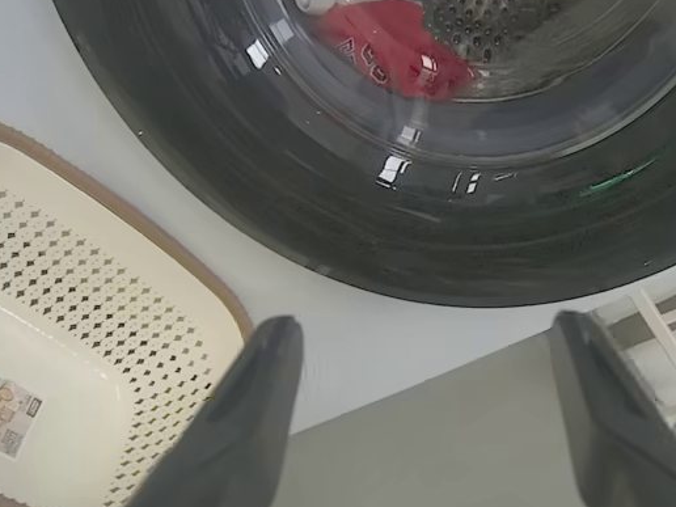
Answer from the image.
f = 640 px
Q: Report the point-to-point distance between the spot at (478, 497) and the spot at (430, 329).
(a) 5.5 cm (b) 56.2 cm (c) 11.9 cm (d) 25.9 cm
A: (b)
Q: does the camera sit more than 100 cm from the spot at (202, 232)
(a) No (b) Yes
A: (a)
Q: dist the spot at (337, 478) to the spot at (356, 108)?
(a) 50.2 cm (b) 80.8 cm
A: (a)
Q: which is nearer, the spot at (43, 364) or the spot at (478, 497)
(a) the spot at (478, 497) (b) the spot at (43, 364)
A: (b)
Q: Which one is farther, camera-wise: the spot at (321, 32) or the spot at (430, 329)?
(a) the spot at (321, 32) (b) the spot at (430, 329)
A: (b)
